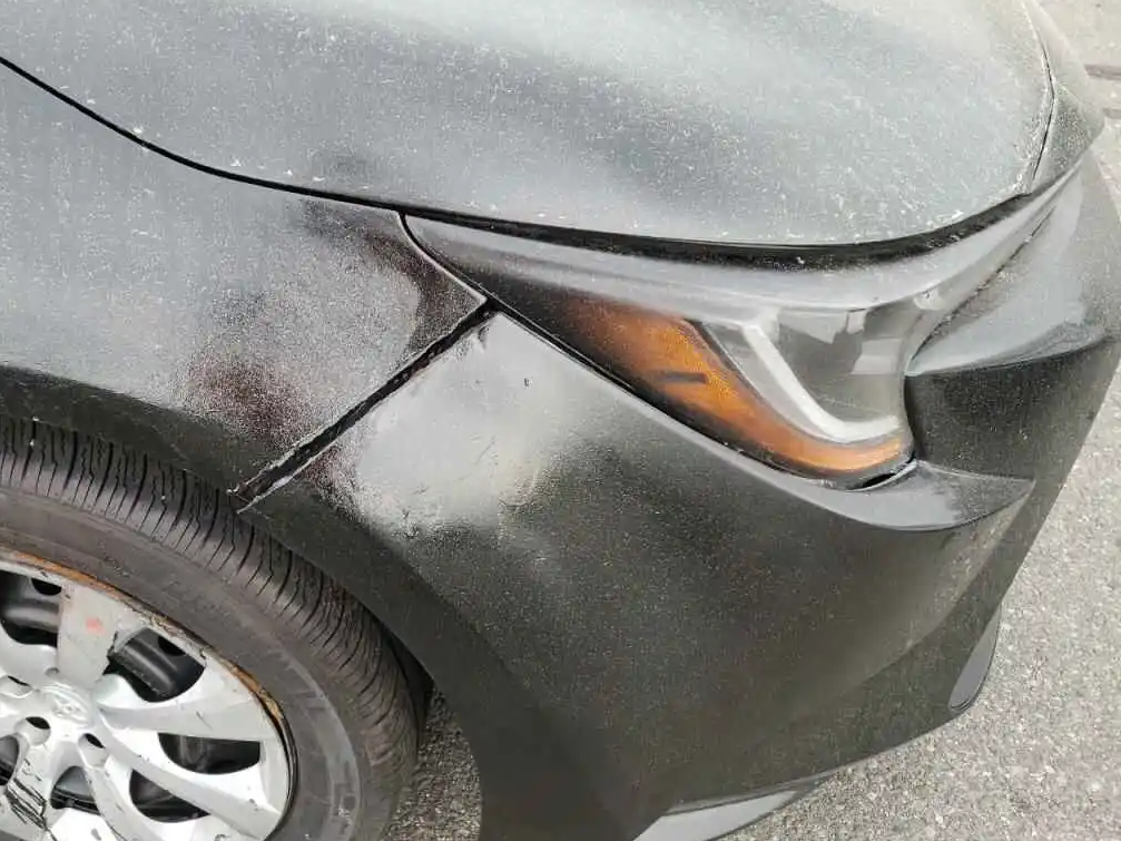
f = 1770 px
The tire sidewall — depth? 1.44m
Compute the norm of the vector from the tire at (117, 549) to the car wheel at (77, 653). 0.17m
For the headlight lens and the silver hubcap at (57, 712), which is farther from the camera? the silver hubcap
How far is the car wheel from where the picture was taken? 1.56m
